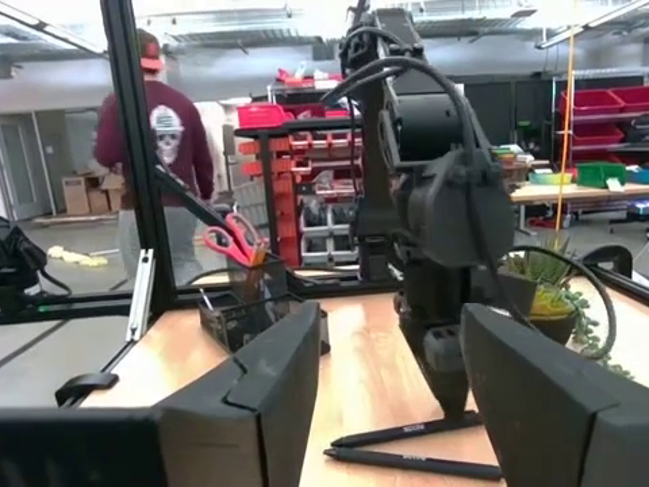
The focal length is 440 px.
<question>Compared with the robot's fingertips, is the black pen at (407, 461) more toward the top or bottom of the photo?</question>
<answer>bottom</answer>
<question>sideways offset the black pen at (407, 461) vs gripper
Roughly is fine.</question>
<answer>right 4cm</answer>
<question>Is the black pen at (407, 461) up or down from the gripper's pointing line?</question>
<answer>down</answer>
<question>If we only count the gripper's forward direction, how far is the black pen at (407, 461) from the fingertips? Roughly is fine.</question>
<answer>around 17cm</answer>
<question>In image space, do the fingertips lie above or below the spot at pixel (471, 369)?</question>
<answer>above</answer>
